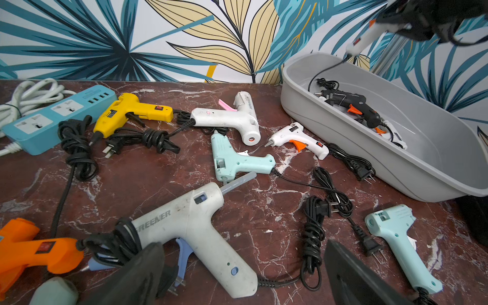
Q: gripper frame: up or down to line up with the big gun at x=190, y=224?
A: down
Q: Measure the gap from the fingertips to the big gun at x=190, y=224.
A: 148mm
